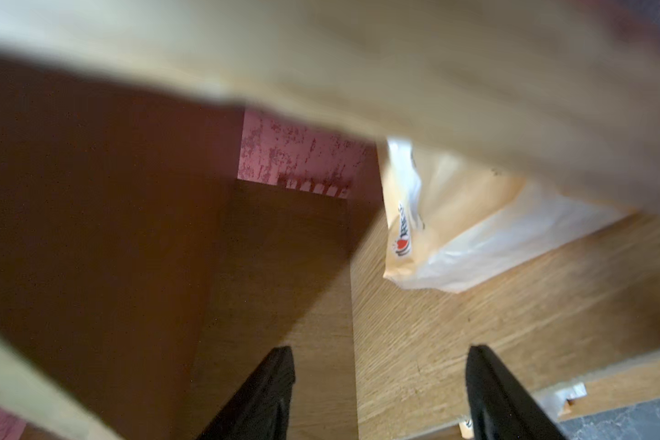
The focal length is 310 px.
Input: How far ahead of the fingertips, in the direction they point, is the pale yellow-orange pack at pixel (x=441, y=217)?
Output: Roughly 38 millimeters.
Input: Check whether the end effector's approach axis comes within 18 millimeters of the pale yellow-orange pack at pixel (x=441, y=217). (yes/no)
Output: No.
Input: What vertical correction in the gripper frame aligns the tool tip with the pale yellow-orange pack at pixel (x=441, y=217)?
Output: Up by 27 millimeters.
